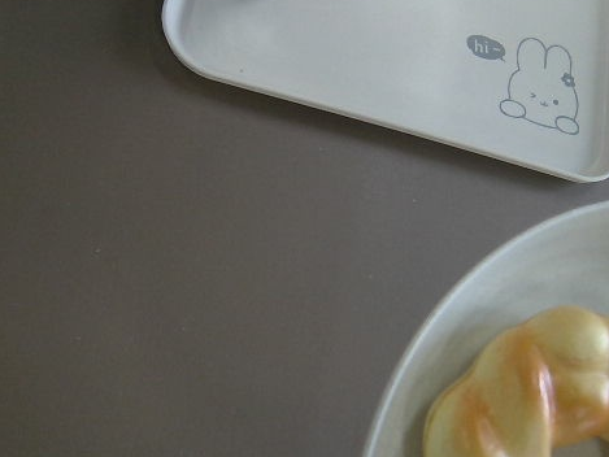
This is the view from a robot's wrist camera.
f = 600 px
**Depth reading at the surface at (374,439)?**
Looks like 6.3 inches.

**How much is the distance from the surface at (412,7) to the surface at (529,98)?**
Roughly 3.9 inches in a straight line.

**how far is the surface at (374,439) from the surface at (312,436) in real life**
6.8 inches or so.

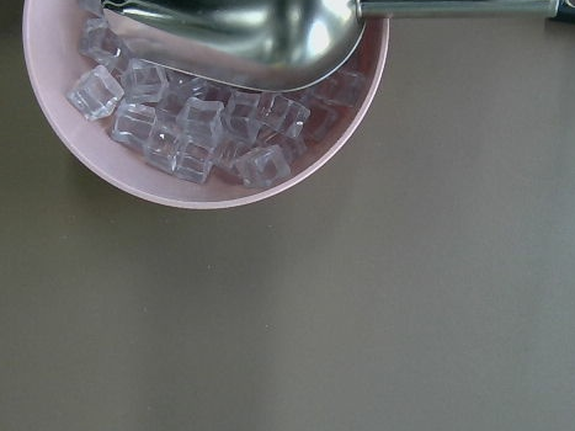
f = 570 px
**Depth reading at the surface at (436,269)?**
Looks like 15.6 inches.

**How much is the distance from the surface at (436,269) to the surface at (188,4)?**
Roughly 9.3 inches in a straight line.

**how far is the surface at (355,212) from the surface at (291,384) in real life**
5.1 inches or so.

